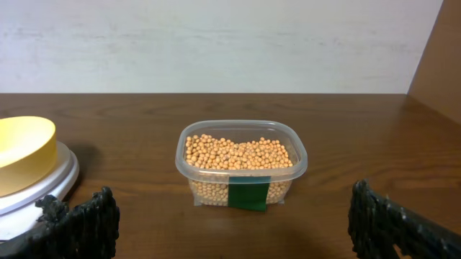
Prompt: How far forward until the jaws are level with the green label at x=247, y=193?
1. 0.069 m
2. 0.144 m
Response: 2

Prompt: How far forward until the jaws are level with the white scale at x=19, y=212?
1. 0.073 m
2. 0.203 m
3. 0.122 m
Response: 3

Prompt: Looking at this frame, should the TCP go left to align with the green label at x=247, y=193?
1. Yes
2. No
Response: 2

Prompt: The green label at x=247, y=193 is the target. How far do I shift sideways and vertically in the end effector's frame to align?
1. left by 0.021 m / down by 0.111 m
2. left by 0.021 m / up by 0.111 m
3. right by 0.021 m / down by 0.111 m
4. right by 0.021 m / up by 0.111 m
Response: 3

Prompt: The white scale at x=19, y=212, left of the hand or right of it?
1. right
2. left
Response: 2

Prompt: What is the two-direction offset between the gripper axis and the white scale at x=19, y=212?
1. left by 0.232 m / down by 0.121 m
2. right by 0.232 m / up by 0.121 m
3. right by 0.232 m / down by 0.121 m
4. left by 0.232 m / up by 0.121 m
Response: 1

